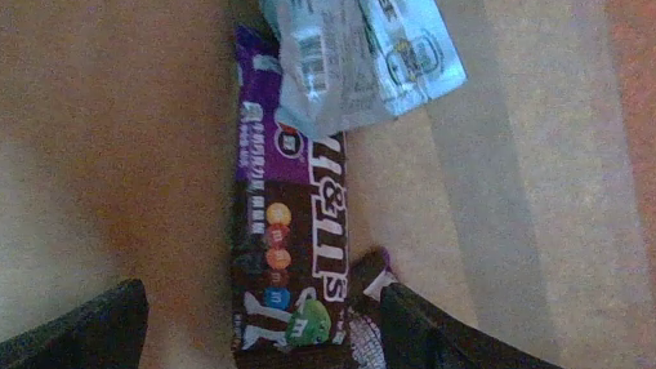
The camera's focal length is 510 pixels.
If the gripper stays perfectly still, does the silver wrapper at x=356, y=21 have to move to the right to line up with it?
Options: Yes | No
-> No
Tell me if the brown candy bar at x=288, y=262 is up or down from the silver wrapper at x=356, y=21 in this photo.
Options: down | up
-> down
